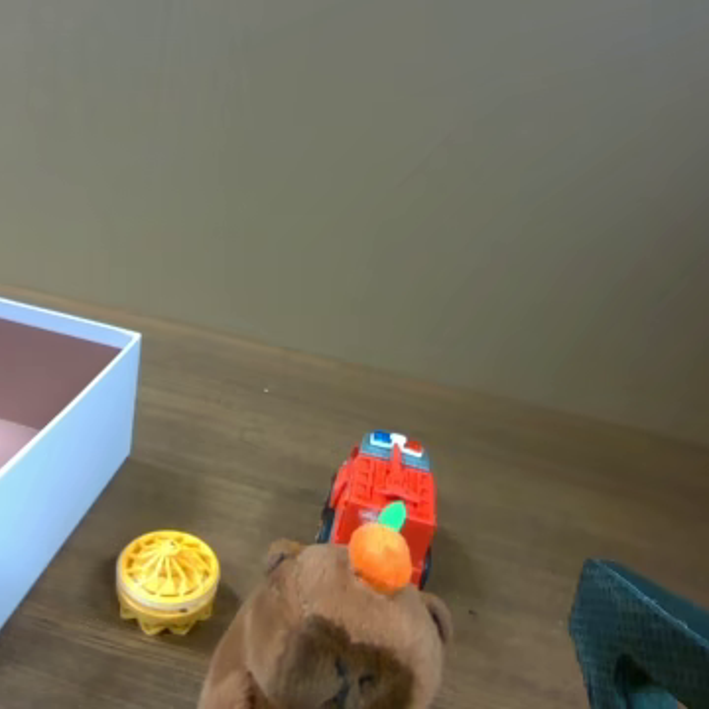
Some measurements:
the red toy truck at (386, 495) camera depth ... 13.0 in
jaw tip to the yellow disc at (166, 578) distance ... 9.2 in
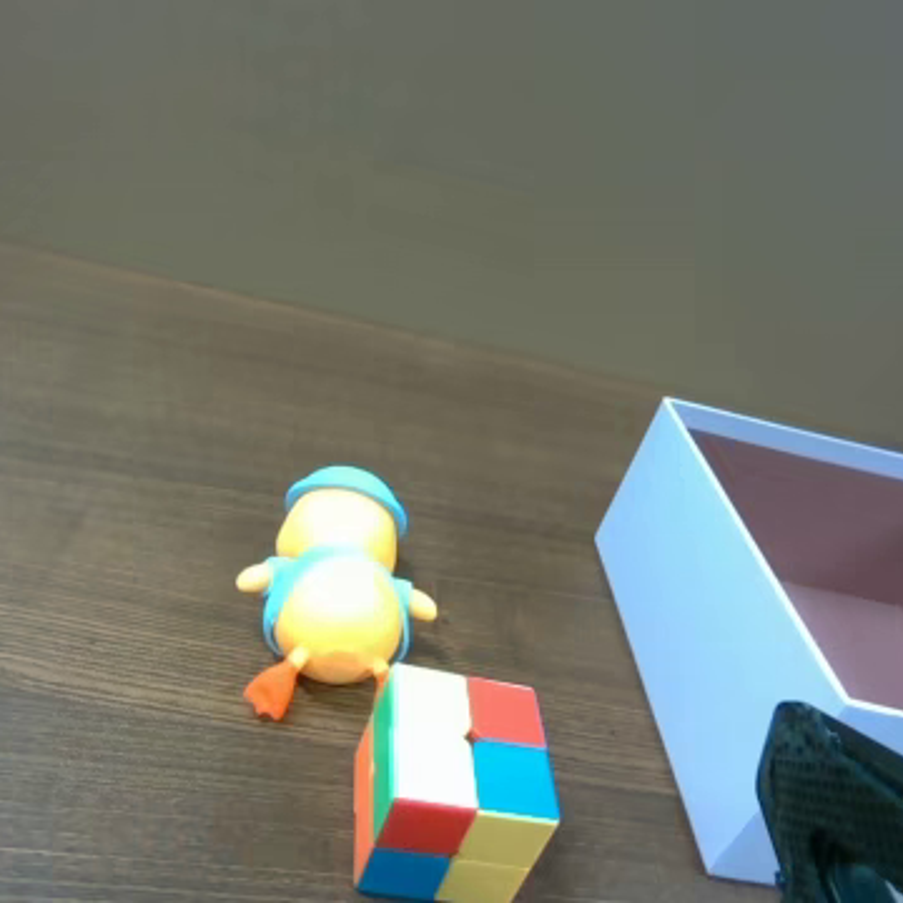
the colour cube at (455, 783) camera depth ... 9.1 in
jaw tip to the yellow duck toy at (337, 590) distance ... 8.0 in
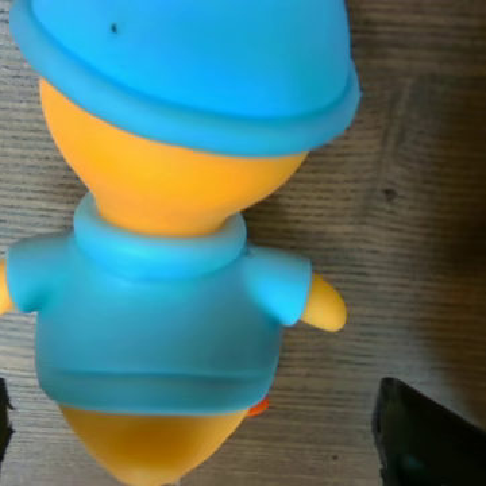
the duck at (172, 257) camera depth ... 3.0 in
